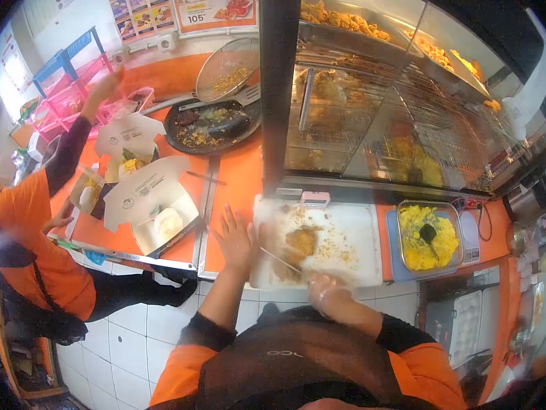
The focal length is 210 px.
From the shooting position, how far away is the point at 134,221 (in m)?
0.467

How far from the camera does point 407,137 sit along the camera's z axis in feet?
1.875

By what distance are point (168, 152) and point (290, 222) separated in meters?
0.428

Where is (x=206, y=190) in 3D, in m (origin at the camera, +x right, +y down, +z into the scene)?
(-0.190, -0.041, 0.577)

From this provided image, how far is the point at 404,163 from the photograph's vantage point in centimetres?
60.1

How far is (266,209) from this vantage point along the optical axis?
545 mm

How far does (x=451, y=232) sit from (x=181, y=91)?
53.87 inches

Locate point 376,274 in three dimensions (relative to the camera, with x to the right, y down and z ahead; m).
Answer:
(0.273, 0.183, 0.487)

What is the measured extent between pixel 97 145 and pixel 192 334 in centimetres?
65.1

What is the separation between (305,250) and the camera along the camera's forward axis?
1.668 feet

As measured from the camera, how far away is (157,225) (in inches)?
18.85

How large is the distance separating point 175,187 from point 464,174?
945 mm

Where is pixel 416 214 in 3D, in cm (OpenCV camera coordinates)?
(44.0, 2.9, 53.3)

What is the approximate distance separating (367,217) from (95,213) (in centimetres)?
85.5

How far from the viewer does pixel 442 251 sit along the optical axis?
18.74 inches

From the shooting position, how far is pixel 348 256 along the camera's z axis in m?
0.506

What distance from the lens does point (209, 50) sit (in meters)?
0.667
